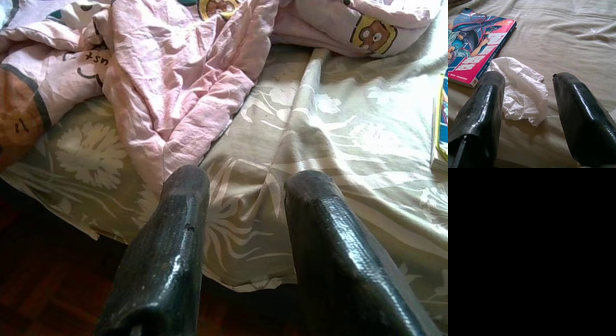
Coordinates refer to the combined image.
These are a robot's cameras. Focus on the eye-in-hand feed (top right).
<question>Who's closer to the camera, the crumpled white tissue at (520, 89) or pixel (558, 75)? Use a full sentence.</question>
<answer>Between the crumpled white tissue at (520, 89) and pixel (558, 75), the one more in the foreground is pixel (558, 75).</answer>
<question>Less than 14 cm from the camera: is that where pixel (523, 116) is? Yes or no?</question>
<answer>no</answer>
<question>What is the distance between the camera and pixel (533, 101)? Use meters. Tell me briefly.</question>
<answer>Along the camera's viewing axis, pixel (533, 101) is 0.224 m out.</answer>
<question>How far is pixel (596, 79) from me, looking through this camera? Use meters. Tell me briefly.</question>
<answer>Looking through the camera, pixel (596, 79) is about 0.273 m away.</answer>
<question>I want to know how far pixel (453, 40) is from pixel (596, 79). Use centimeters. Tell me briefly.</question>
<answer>Pixel (453, 40) and pixel (596, 79) are 31.8 cm apart.</answer>
